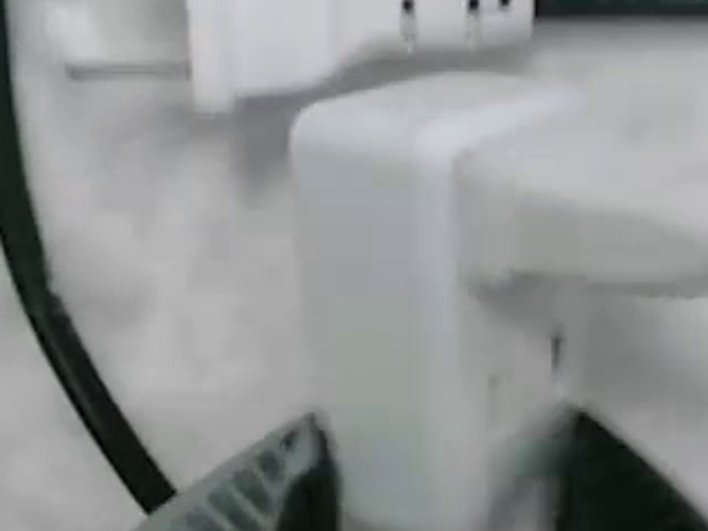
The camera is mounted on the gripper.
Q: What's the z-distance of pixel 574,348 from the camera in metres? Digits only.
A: 0.122
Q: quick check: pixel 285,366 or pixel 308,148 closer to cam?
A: pixel 308,148
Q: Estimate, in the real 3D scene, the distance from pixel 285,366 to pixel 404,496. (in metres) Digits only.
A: 0.022
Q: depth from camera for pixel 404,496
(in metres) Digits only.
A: 0.118
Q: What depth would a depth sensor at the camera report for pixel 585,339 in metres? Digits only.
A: 0.122
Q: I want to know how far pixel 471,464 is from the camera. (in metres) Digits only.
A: 0.116
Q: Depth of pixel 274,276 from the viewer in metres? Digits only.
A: 0.123
